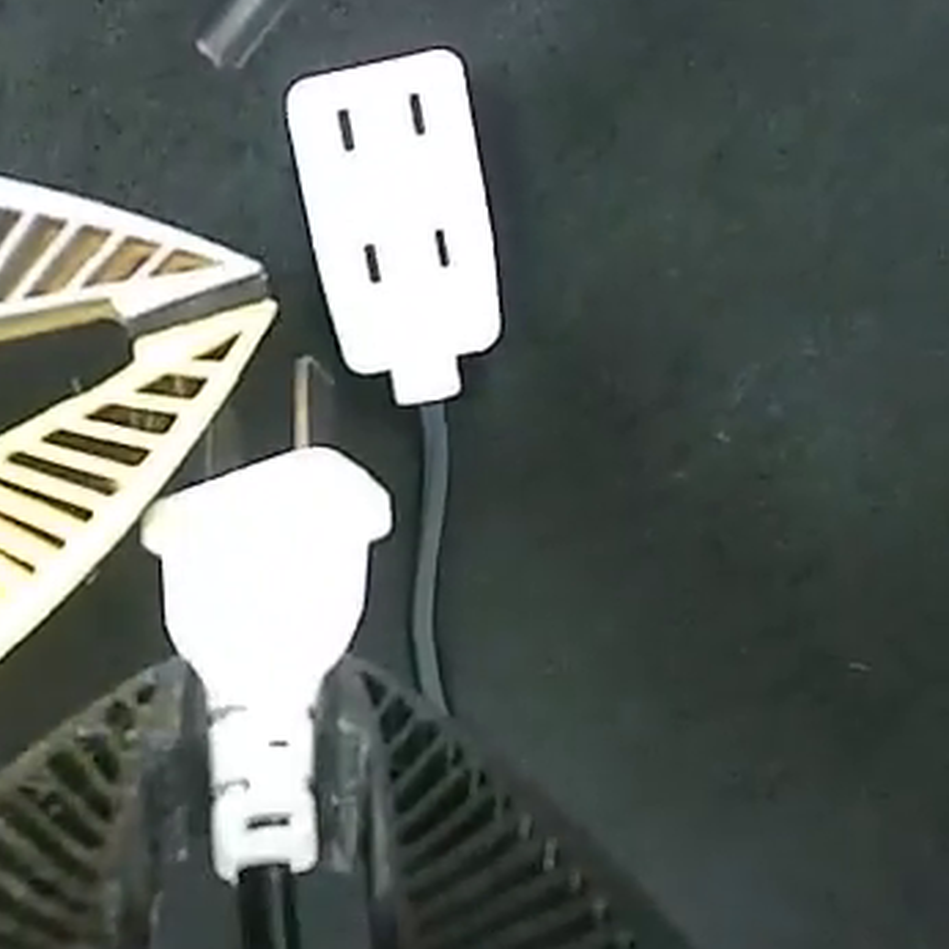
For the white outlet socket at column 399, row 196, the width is three centimetres.
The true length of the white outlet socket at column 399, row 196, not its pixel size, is six centimetres.
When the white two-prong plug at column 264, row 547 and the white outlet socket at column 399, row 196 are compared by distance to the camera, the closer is the white two-prong plug.
